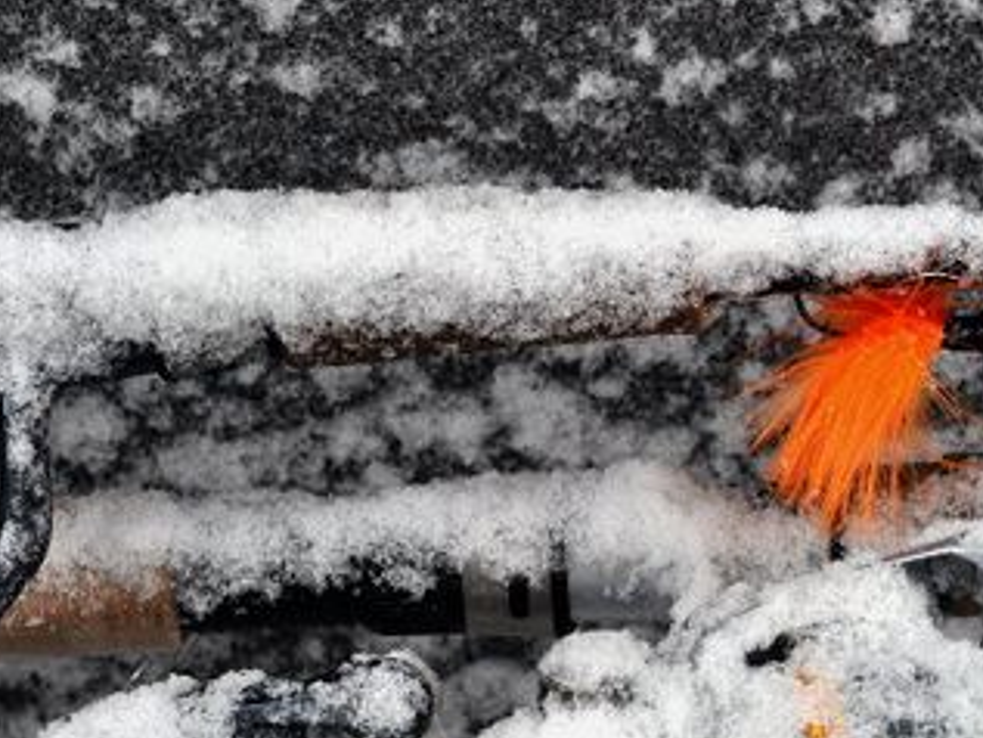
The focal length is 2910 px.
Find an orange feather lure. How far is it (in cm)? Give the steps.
Position in the image: (857, 401)
Edges: (804, 513), (922, 283)
Apparent span = √((922 − 804)² + (513 − 283)²) = 259 px
Real span ≈ 4.0 cm
Depth = focal length × real span / apparent span = 2910 × 4.0 / 259 = 44.9 cm
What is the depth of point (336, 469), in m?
0.50
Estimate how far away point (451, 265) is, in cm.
44.0
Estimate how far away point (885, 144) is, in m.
0.47
